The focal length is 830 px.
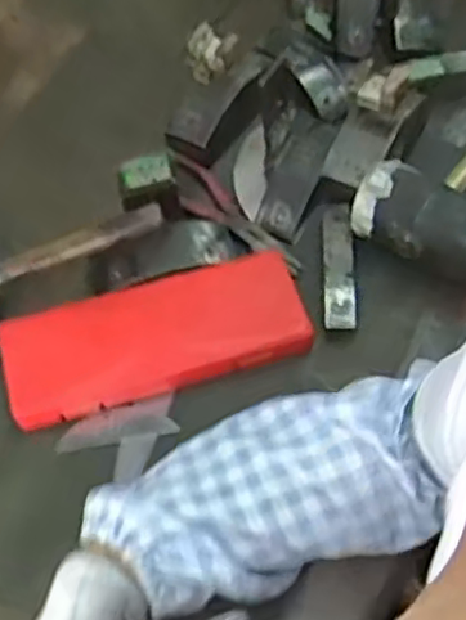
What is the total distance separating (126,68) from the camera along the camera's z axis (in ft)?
2.755

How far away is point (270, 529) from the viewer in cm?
51.5

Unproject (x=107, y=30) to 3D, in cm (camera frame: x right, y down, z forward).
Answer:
(-16.7, -37.1, 113.7)

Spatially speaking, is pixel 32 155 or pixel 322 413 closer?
pixel 322 413

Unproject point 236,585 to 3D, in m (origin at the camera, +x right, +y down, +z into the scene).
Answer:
(0.002, 0.172, 0.509)

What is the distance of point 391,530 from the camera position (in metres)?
0.531

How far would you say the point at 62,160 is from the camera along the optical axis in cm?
80.7

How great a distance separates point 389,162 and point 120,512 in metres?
0.409

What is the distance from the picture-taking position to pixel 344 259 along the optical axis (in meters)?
0.750

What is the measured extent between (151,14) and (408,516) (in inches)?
31.67

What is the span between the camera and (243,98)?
874 mm

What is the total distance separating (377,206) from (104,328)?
0.260 meters

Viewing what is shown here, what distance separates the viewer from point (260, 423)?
1.802ft

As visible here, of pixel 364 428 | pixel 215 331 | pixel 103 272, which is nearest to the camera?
pixel 364 428

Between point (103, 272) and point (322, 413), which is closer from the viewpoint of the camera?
point (322, 413)

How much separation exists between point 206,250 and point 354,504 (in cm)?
32.2

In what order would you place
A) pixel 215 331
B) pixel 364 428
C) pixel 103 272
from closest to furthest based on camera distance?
pixel 364 428 → pixel 215 331 → pixel 103 272

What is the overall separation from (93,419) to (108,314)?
0.092 meters

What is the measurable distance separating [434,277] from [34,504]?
1.332 feet

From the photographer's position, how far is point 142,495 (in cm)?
51.2

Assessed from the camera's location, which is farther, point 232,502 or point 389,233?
point 389,233

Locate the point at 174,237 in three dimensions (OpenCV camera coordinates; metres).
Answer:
(-0.053, -0.065, 0.763)

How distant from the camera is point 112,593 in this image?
1.561 feet
